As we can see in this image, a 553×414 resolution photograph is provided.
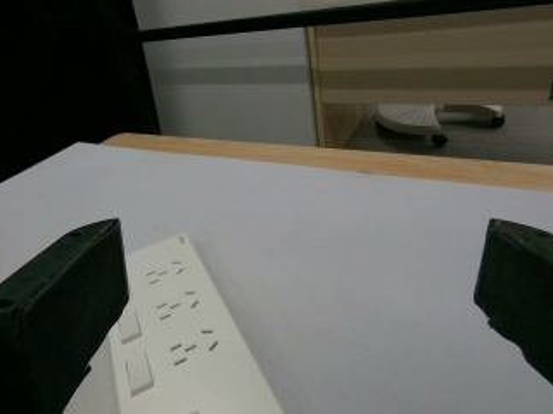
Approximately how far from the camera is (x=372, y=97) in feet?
4.86

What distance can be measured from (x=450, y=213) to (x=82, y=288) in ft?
1.20

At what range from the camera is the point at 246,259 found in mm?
356

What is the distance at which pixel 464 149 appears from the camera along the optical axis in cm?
170.6

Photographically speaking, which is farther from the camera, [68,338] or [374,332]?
[374,332]

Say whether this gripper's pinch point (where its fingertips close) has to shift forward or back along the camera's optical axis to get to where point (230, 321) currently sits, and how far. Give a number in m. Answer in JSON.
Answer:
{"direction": "forward", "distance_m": 0.153}

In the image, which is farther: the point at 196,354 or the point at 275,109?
the point at 275,109

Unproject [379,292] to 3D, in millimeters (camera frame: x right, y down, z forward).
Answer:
(81, 68, 300)

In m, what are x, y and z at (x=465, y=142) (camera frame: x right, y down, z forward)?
(0.879, -0.302, 1.766)

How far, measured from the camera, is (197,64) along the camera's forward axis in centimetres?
170.0

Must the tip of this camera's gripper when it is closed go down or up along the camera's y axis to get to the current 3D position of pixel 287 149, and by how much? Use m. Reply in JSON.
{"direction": "up", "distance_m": 0.098}

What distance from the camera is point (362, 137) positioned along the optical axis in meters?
1.97

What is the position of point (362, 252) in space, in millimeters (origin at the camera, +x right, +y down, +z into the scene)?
(77, 41, 341)

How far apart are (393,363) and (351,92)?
1393 millimetres

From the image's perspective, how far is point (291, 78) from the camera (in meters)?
1.56

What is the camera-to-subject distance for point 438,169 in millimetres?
478

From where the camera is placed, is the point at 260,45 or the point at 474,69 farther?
the point at 260,45

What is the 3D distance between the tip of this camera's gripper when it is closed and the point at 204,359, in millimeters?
167

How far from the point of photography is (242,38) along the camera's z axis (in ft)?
5.09

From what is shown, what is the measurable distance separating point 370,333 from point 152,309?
0.16m

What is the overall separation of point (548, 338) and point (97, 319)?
3.57 inches

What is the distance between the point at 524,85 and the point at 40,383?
4.994 ft

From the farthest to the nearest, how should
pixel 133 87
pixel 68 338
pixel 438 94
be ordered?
pixel 133 87 → pixel 438 94 → pixel 68 338

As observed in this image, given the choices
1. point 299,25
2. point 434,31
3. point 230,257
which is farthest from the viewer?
point 434,31

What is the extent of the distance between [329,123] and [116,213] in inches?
53.56

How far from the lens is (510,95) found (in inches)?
50.38

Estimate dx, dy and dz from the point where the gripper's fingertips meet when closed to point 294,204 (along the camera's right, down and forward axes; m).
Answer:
(0.015, -0.009, 0.311)
